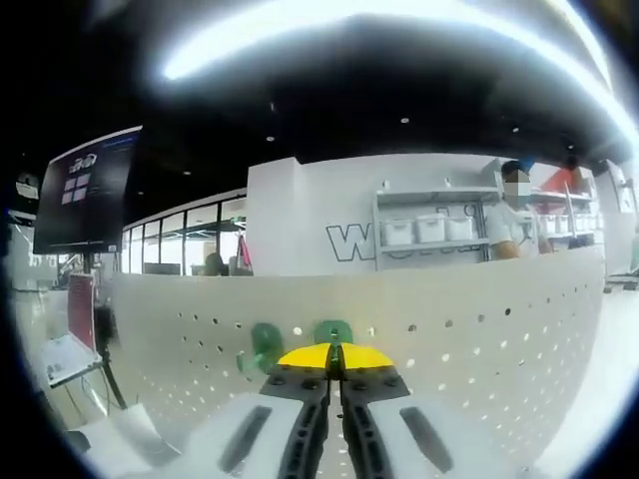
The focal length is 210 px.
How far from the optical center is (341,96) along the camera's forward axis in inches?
69.83

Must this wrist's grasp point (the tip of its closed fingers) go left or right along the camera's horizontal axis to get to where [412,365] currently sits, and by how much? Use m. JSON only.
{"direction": "right", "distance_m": 0.043}

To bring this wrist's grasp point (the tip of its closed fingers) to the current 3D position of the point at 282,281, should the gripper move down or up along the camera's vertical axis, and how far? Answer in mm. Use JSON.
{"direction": "up", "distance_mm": 30}

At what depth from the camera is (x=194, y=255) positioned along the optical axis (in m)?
3.704

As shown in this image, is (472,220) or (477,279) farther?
(472,220)

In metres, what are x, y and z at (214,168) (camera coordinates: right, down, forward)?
(-1.880, -1.225, 2.822)

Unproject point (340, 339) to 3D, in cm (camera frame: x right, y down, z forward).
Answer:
(0.5, 6.1, 12.6)

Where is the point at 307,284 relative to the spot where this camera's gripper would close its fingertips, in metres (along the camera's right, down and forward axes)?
(-0.028, -0.029, 0.009)

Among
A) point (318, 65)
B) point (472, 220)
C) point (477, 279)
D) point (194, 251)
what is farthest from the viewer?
point (194, 251)

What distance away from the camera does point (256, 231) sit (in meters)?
2.711

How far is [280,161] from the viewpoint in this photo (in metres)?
2.748

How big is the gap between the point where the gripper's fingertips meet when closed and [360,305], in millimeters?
18

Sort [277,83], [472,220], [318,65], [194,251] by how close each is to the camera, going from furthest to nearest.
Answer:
[194,251] > [472,220] > [277,83] > [318,65]

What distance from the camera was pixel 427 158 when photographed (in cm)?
252.4

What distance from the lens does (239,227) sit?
357.5cm

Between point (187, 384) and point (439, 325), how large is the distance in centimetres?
25.7

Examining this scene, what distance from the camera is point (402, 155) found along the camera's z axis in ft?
8.573

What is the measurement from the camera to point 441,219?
1.844 metres

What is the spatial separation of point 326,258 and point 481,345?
2.611 m

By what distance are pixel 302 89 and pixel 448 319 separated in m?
2.242

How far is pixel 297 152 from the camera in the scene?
8.855ft

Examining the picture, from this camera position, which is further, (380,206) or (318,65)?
(380,206)

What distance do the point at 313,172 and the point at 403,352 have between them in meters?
2.968

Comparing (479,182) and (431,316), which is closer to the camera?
(431,316)

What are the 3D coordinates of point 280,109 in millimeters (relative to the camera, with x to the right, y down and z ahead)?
(-569, -1476, 1901)

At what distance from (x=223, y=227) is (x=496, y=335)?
4.211 m

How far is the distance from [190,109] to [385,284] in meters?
2.632
